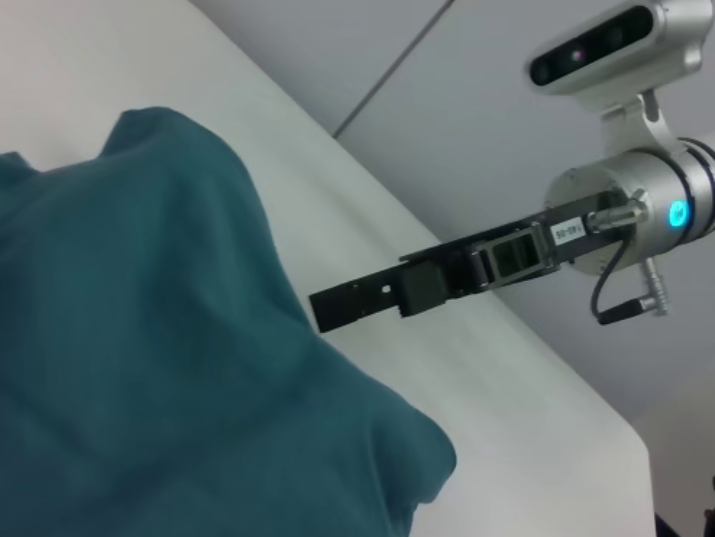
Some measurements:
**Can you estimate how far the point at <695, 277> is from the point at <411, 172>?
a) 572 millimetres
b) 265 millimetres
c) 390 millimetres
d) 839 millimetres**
b

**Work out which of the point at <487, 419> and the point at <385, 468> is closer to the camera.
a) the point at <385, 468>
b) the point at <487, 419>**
a

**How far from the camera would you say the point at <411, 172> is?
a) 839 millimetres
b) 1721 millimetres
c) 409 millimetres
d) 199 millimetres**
a

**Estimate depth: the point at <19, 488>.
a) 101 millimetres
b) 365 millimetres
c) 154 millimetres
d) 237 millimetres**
d

